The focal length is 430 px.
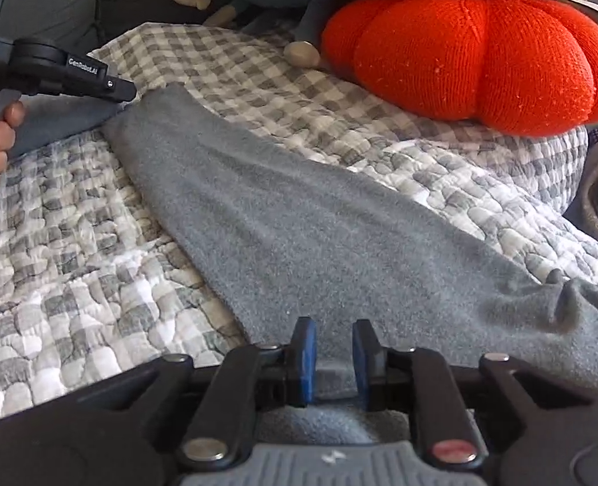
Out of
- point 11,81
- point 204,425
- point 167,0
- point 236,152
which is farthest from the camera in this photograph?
point 167,0

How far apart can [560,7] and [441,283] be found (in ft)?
1.27

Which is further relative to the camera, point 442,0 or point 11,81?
point 442,0

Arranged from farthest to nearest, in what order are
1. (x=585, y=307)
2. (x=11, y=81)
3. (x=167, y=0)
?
(x=167, y=0)
(x=11, y=81)
(x=585, y=307)

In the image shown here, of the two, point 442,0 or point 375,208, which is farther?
point 442,0

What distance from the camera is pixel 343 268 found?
22.0 centimetres

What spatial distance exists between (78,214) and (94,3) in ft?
1.56

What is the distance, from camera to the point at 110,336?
18.3 cm

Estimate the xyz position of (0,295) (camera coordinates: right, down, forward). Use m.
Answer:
(-0.179, 0.033, 0.208)

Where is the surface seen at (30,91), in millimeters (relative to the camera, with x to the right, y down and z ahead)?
(-208, -112, 264)

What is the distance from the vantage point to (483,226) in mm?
250

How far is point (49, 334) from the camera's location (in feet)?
0.59

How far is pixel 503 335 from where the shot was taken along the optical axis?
0.611 ft

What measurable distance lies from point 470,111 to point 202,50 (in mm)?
337

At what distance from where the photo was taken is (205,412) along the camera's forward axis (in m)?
0.07

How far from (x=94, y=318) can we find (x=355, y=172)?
0.20 meters

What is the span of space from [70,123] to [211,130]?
143 millimetres

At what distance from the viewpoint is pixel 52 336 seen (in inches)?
7.05

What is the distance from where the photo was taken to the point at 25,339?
177 mm

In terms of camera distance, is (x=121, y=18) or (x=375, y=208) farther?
(x=121, y=18)

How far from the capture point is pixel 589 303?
0.627 ft

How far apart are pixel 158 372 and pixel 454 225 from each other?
21.2 centimetres

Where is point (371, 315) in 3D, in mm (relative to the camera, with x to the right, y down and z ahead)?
(34, 34, 198)
